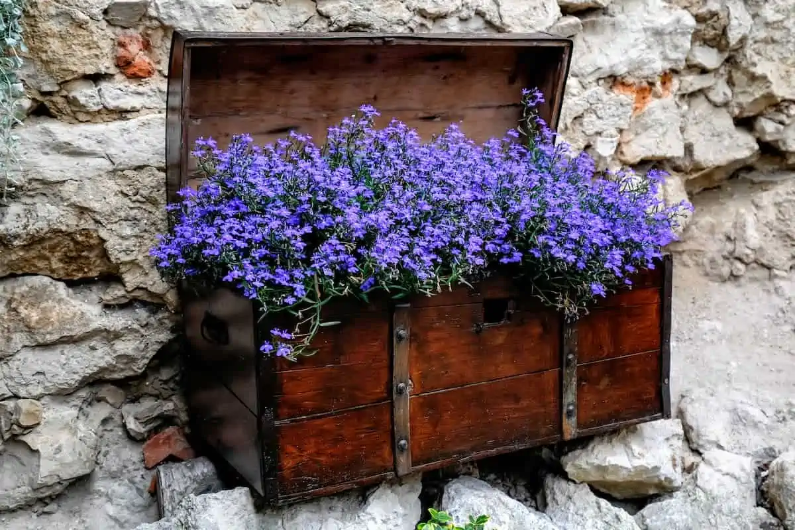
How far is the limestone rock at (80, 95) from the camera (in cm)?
213.3
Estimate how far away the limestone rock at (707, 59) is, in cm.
302.1
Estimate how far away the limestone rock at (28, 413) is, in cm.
209.0
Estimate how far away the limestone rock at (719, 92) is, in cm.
309.0
